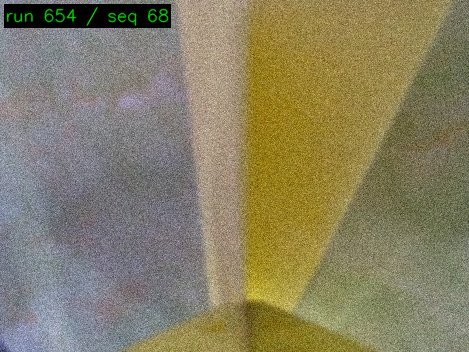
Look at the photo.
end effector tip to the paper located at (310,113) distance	5 cm.
